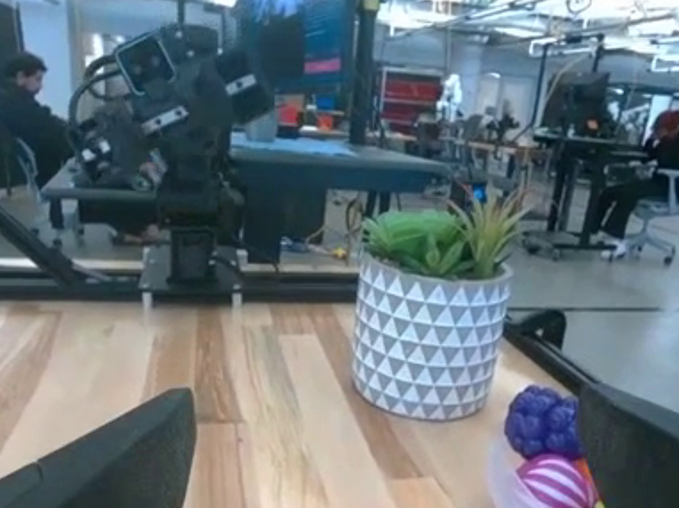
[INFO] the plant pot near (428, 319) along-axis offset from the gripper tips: 33.0 cm
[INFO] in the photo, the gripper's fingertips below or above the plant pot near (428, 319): below
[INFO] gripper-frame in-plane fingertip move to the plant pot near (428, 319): 6.3 cm to the right / 11.3 cm down
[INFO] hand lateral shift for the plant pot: 6.3 cm to the right
